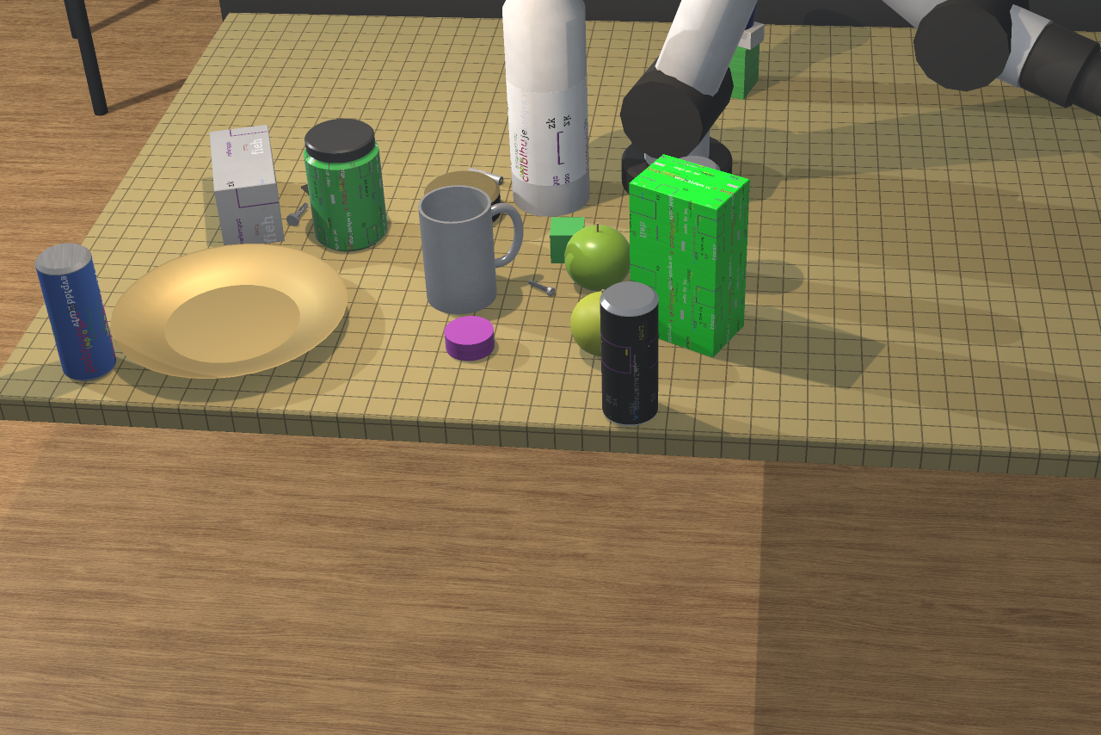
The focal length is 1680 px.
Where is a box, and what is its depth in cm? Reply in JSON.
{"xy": [691, 250], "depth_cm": 160.6}
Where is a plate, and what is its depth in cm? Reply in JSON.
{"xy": [229, 311], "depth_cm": 175.4}
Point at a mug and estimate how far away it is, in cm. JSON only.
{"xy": [462, 247], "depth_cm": 169.3}
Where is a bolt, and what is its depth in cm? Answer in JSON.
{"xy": [295, 217], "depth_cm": 188.3}
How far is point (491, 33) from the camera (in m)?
2.265
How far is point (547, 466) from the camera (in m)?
2.474
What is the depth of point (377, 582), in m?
2.293
